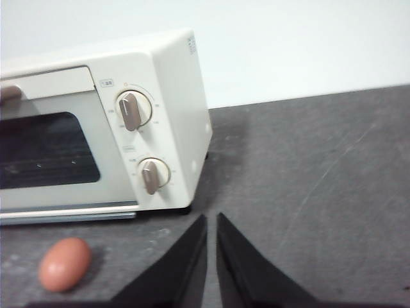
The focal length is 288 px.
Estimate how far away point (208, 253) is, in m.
0.30
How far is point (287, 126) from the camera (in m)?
0.56
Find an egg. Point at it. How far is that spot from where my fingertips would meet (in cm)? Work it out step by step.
Where the fingertips would meet: pixel (212, 222), depth ≈ 12.3 cm
Egg: pixel (64, 263), depth ≈ 28.5 cm
Forward = object depth − fingertip depth = 28.5 − 12.3 = 16.2 cm
Right of the fingertips ≈ -14.3 cm
Down from the fingertips ≈ 7.9 cm
Distance = √(forward² + right² + down²) = √(16.2² + (-14.3)² + 7.9²) = 23.0 cm
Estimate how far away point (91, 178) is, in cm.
33.9
